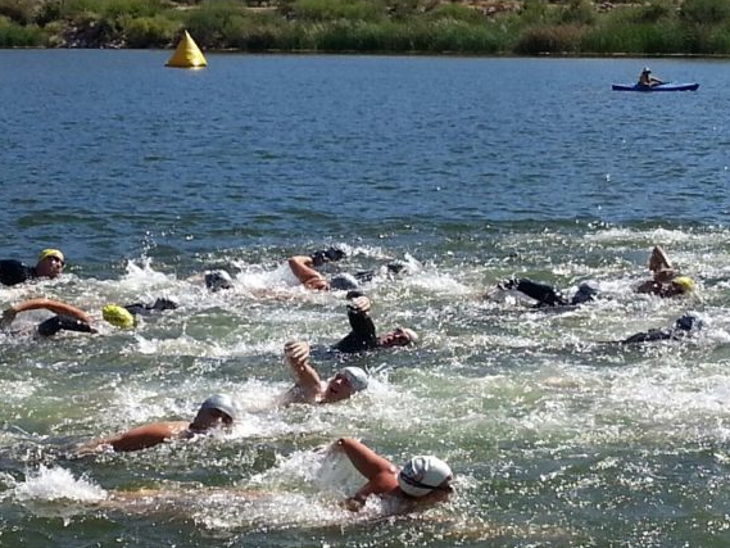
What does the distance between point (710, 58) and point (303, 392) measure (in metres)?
62.8

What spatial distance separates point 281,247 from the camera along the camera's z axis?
1016 inches

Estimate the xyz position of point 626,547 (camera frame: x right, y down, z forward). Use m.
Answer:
(2.08, 2.17, 11.36)

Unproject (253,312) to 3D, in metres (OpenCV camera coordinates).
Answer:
(-1.56, 0.54, 20.13)

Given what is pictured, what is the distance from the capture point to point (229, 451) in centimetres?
1361

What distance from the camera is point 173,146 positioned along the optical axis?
40967mm

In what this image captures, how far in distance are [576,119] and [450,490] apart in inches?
1476

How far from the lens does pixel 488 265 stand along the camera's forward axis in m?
23.9

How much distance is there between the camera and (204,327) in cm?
1917

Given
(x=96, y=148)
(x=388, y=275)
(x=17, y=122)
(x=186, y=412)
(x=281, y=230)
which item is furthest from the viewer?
(x=17, y=122)

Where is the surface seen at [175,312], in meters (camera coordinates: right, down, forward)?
(-2.63, 0.53, 19.98)

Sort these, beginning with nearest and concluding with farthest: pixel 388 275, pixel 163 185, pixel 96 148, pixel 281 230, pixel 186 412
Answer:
pixel 186 412
pixel 388 275
pixel 281 230
pixel 163 185
pixel 96 148

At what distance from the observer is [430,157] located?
38.8 m

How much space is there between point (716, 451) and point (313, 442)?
386 cm

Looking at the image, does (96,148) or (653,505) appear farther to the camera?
(96,148)

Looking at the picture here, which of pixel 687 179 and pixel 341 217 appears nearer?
pixel 341 217

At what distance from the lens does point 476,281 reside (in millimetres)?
22421

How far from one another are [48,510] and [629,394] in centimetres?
648

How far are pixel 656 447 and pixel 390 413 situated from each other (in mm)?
2789

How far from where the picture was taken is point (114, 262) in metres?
24.3

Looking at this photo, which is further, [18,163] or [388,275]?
[18,163]

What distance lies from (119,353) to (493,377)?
4685 millimetres

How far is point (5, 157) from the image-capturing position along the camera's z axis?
37826 mm
